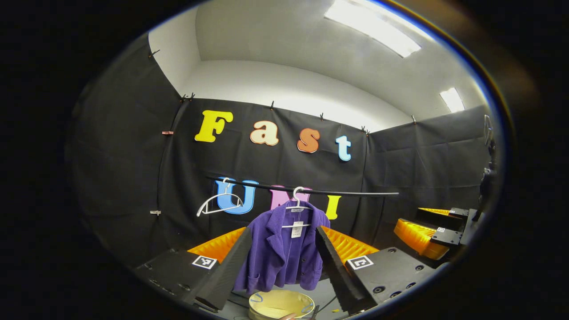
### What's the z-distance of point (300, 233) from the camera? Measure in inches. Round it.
Depth: 23 inches.

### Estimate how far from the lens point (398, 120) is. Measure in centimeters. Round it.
It's 184 centimeters away.

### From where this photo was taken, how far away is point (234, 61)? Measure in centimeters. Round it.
165 centimeters or so.

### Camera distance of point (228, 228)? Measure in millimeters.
Somewhere near 953 millimeters.

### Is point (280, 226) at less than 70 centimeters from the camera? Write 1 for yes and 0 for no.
1

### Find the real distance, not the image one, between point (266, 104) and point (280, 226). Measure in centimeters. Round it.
Around 118 centimeters, point to point.

